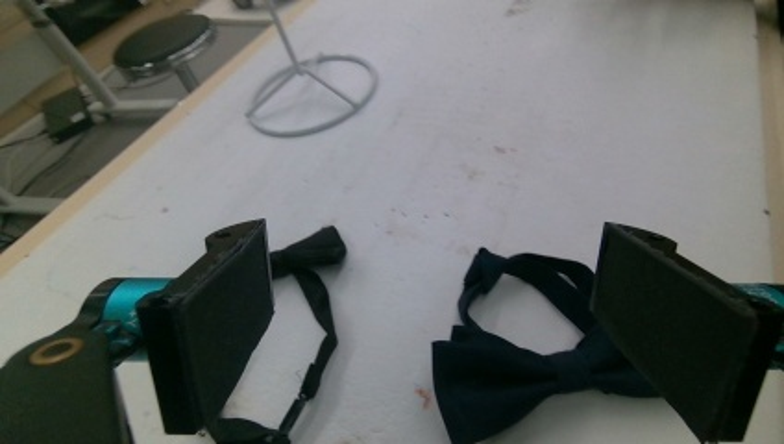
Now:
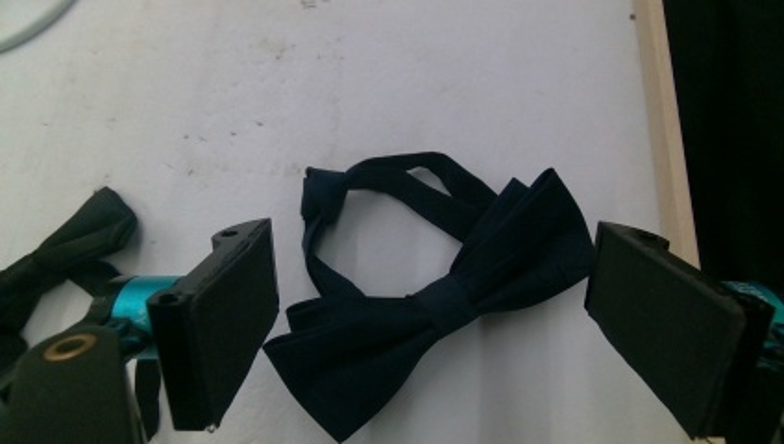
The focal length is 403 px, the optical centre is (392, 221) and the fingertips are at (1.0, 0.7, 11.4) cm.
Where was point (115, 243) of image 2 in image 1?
[333, 257]
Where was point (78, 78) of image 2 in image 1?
[334, 160]
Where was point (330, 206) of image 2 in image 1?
[491, 278]
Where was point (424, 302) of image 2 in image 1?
[552, 360]
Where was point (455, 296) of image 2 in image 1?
[578, 363]
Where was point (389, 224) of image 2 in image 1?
[528, 307]
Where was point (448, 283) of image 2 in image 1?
[573, 353]
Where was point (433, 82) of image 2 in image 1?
[583, 218]
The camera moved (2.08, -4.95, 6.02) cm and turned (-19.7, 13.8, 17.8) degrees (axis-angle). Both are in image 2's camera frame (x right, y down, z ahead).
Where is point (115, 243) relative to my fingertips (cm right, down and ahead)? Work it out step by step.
Match in image 1: (333, 257)
Lens distortion: small
Corrected for the turn = (333, 257) rotated by (19.7, -13.8, -17.8) degrees = (219, 150)
Disparity in x = 219 - 115 = 104 px
Pixels from centre = 219 - 392 = -173 px
Depth = (focal length * move right - pixels from centre * move ahead) / disparity = (403 * 2.08 - (-173) * 6.02) / 104 = (838.24 - (-1041.46)) / 104 = 1879.7 / 104 = 18.1 cm
Right of the camera ≈ -12.6 cm
Down from the camera ≈ 1.0 cm
From the fingertips = (right, down, depth) - fingertips = (-12.6, 1.0, 18.1) - (1.0, 0.7, 11.4) = (-13.6, 0.3, 6.7) cm
Between the fingers? no
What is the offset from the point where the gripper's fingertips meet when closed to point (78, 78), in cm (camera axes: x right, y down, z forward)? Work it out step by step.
Match in image 1: (334, 160)
Lens distortion: small
Corrected for the turn = (334, 160) rotated by (19.7, -13.8, -17.8) degrees = (172, 38)
Disparity in x = 172 - 78 = 94 px
Pixels from centre = 172 - 392 = -220 px
Depth = (focal length * move right - pixels from centre * move ahead) / disparity = (403 * 2.08 - (-220) * 6.02) / 94 = (838.24 - (-1324.4)) / 94 = 2162.64 / 94 = 23.0 cm
Right of the camera ≈ -18.1 cm
Down from the camera ≈ -8.3 cm
From the fingertips = (right, down, depth) - fingertips = (-18.1, -8.3, 23.0) - (1.0, 0.7, 11.4) = (-19.1, -9.0, 11.6) cm
Between the fingers? no
